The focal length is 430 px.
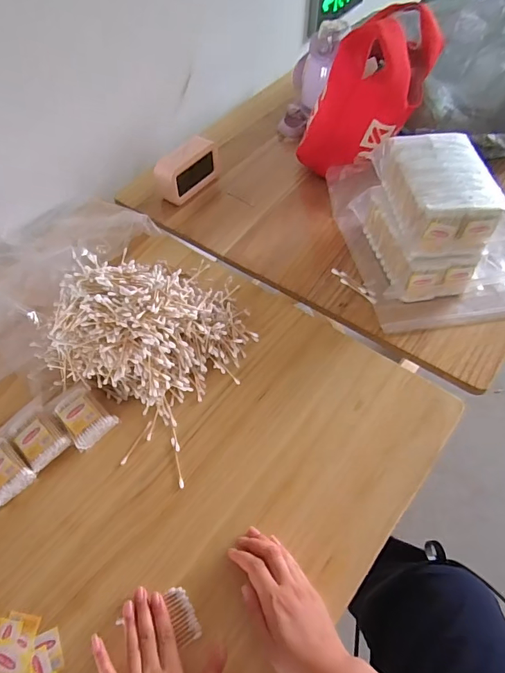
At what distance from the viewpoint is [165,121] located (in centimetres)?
100.7

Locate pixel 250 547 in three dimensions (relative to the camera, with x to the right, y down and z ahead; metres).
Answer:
(-0.003, 0.240, 0.465)

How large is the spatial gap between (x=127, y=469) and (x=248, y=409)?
0.601 feet

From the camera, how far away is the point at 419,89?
850 millimetres

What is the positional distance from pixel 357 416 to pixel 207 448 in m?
0.208

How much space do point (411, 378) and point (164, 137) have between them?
78.2 cm

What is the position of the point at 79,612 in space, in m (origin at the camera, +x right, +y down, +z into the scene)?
(-0.198, 0.316, 0.451)

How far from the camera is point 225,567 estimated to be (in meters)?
0.476

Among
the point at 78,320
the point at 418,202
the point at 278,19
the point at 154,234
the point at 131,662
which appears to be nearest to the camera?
the point at 131,662

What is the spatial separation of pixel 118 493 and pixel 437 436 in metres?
0.422

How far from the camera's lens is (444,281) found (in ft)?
2.274

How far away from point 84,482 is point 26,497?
7.5 cm

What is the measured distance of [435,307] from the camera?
0.715m

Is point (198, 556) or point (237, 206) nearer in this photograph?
point (198, 556)

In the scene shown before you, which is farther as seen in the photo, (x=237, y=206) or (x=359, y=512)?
(x=237, y=206)

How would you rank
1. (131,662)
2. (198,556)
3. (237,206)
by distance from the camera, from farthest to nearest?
1. (237,206)
2. (198,556)
3. (131,662)

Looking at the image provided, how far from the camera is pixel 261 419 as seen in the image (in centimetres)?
58.1

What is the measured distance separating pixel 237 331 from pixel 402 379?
0.249 metres

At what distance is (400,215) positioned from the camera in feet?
2.336

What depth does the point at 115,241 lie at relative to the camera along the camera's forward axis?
0.738 metres

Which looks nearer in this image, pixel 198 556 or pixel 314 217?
pixel 198 556

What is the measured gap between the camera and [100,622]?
445 millimetres

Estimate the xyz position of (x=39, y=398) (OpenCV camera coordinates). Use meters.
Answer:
(-0.301, 0.088, 0.580)
